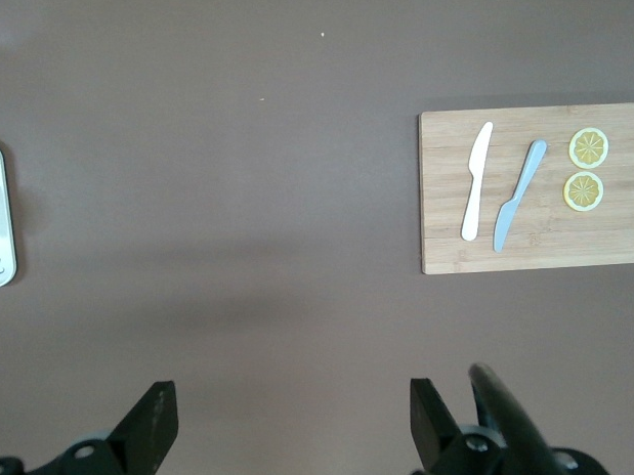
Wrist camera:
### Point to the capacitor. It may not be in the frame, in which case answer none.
none

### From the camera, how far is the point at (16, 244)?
Looks like 0.588 m.

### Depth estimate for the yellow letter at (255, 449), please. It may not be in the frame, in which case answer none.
none

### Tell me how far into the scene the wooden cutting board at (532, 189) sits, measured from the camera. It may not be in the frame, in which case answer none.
0.572 m.

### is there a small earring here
nope

